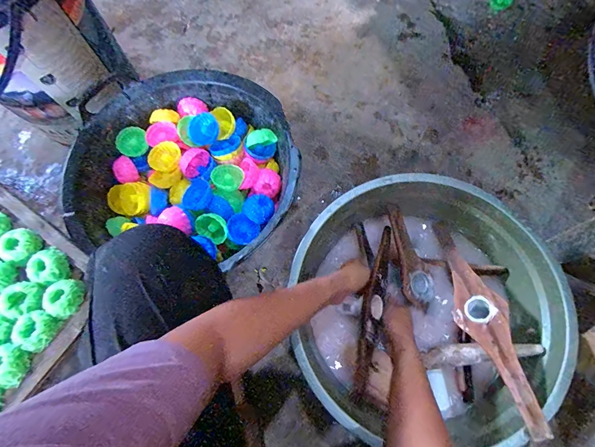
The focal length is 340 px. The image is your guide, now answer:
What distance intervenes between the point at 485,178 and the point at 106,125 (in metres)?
0.788

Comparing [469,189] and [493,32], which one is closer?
[469,189]

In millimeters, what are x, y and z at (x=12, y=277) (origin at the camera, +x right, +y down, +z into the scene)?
(-391, 74, 492)

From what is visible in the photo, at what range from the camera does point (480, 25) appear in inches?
36.84

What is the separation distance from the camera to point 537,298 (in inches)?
20.96

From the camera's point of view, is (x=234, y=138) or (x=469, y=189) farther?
(x=234, y=138)

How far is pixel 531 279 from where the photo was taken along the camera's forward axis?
0.542 metres

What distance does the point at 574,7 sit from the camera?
0.898 metres

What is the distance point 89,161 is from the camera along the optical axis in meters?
0.679

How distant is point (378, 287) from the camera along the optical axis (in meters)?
0.585

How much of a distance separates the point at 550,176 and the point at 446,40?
45.4cm

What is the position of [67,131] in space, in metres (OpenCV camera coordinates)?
(-0.508, -0.204, 0.787)

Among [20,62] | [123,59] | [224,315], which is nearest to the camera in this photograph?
[224,315]

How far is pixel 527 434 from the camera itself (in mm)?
439

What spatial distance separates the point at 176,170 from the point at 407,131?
1.724ft

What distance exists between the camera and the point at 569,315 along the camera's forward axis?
0.481 meters

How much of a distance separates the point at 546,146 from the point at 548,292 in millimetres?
451

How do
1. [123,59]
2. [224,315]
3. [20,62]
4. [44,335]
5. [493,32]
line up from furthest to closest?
[493,32] → [123,59] → [20,62] → [44,335] → [224,315]

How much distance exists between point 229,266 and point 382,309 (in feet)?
0.866

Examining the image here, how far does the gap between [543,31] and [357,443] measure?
109.8 centimetres

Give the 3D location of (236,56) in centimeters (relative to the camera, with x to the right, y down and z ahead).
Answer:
(-15.4, -43.2, 89.9)

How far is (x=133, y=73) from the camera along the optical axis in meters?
0.859

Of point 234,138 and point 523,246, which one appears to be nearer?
point 523,246
